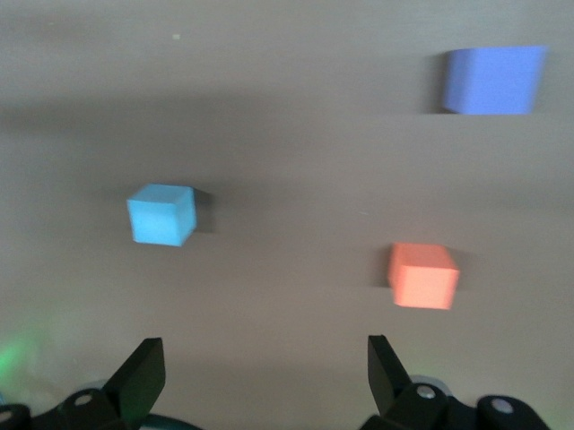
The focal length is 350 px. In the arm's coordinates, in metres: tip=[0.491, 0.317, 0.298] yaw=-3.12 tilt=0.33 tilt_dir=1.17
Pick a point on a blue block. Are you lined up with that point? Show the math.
Blue block: pixel (491, 81)
Spot straight below the gripper: (311, 166)
Gap right in the picture ≈ 0.171 m
Gap up in the picture ≈ 0.104 m
Picture right, in the arm's axes = (cos(yaw), sin(yaw)) = (cos(-3.12), sin(-3.12)) = (-1.000, -0.022)
Picture up, in the arm's axes = (-sin(yaw), cos(yaw)) = (0.022, -1.000)
Move = gap right × picture right + gap up × picture up = 0.171 × (-1.000, -0.022) + 0.104 × (0.022, -1.000) = (-0.169, -0.108) m
New position = tip + move = (0.491, 0.317) + (-0.169, -0.108) = (0.322, 0.209) m
Length of the move = √((-0.169)² + (-0.108)²) = 0.201 m
Lined up (within 0.02 m)? 0.201 ≥ 0.02, so no
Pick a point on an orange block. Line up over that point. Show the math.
Orange block: pixel (423, 272)
Spot straight below the gripper: (311, 166)
Gap right in the picture ≈ 0.143 m
Gap up in the picture ≈ -0.115 m
Picture right, in the arm's axes = (cos(yaw), sin(yaw)) = (cos(-3.12), sin(-3.12)) = (-1.000, -0.022)
Picture up, in the arm's axes = (-sin(yaw), cos(yaw)) = (0.022, -1.000)
Move = gap right × picture right + gap up × picture up = 0.143 × (-1.000, -0.022) + (-0.115) × (0.022, -1.000) = (-0.146, 0.112) m
New position = tip + move = (0.491, 0.317) + (-0.146, 0.112) = (0.345, 0.429) m
Length of the move = √((-0.146)² + 0.112²) = 0.184 m
Lined up already (within 0.02 m)? 0.184 ≥ 0.02, so no
